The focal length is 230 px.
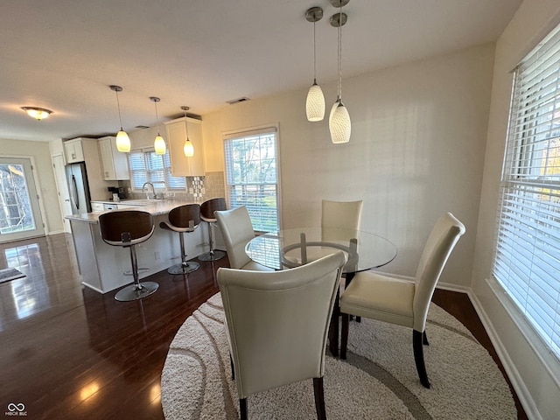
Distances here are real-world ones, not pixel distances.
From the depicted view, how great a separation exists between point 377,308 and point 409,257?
1485 mm

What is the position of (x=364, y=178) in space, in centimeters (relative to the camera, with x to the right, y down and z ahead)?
(103, -38, 276)

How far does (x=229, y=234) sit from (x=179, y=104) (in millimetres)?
2488

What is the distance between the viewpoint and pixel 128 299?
8.34 ft

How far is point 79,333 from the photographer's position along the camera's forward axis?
79.4 inches

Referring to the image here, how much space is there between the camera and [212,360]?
166cm

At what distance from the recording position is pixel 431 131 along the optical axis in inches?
93.7

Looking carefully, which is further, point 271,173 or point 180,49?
point 271,173

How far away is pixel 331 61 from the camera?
232cm

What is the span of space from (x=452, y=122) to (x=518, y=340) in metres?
1.92

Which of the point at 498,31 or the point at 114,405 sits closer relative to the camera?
the point at 114,405

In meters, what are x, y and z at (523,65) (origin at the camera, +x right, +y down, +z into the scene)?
(1.72, -1.02, 1.61)

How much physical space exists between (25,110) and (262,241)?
162 inches

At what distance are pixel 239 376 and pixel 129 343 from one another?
143 cm

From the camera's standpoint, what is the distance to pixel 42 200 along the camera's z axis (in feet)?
18.9

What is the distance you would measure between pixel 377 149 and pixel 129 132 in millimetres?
5104

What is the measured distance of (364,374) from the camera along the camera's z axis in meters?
1.50

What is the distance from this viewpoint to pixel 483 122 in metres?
2.17

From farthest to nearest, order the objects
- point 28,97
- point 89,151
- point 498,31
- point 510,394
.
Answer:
1. point 89,151
2. point 28,97
3. point 498,31
4. point 510,394

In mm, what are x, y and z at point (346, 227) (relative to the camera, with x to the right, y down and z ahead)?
(731, 186, 2482)

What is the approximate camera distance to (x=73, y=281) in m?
3.05

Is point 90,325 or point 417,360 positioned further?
point 90,325

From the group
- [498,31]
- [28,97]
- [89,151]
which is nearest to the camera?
[498,31]
